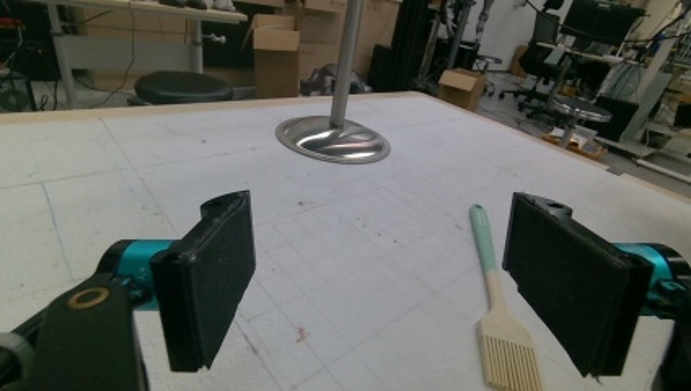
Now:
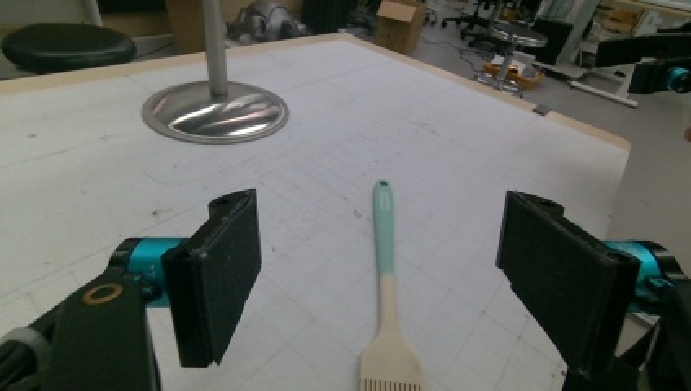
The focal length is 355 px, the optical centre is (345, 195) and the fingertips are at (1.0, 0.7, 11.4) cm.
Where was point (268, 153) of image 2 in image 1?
[378, 174]
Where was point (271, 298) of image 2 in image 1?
[399, 274]
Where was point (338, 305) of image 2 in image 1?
[453, 286]
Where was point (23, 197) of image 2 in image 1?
[208, 180]
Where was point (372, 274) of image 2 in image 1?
[477, 270]
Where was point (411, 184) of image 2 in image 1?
[500, 211]
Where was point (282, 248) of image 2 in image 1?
[402, 241]
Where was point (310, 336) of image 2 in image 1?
[434, 303]
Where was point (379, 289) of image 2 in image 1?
[485, 280]
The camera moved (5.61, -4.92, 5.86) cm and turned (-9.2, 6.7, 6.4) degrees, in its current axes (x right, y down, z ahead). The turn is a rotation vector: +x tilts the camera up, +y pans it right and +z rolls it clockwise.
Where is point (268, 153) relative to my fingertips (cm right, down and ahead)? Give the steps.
Match in image 1: (378, 174)
Lens distortion: small
Without the rotation = (378, 174) rotated by (9.2, -6.7, -6.4) degrees = (331, 115)
Disparity in x = 331 - 268 = 63 px
Pixels from centre = 331 - 345 = -14 px
Depth = (focal length · move right - pixels from centre · move ahead) / disparity = (355 · 5.61 - (-14) · 5.86) / 63 = (1991.55 - (-82.04)) / 63 = 2073.59 / 63 = 32.9 cm
Right of the camera = (x - centre x) · depth / focal length = (268 - 345) · 32.9 / 355 = -7.1 cm
Down from the camera = (y - centre y) · depth / focal length = (153 - 195) · 32.9 / 355 = -3.9 cm
From the fingertips = (right, down, depth) - fingertips = (-7.1, -3.9, 32.9) - (1.0, 0.7, 11.4) = (-8.1, -4.6, 21.5) cm
If I closed now, would that point be between the fingertips? no
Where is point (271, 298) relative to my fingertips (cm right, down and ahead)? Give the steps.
Match in image 1: (399, 274)
Lens distortion: small
Without the rotation = (399, 274) rotated by (9.2, -6.7, -6.4) degrees = (361, 211)
Disparity in x = 361 - 271 = 90 px
Pixels from centre = 361 - 345 = 16 px
Depth = (focal length · move right - pixels from centre · move ahead) / disparity = (355 · 5.61 - 16 · 5.86) / 90 = (1991.55 - 93.76) / 90 = 1897.79 / 90 = 21.1 cm
Right of the camera = (x - centre x) · depth / focal length = (271 - 345) · 21.1 / 355 = -4.4 cm
Down from the camera = (y - centre y) · depth / focal length = (298 - 195) · 21.1 / 355 = 6.1 cm
From the fingertips = (right, down, depth) - fingertips = (-4.4, 6.1, 21.1) - (1.0, 0.7, 11.4) = (-5.4, 5.4, 9.7) cm
If I closed now, would that point be between the fingertips? no
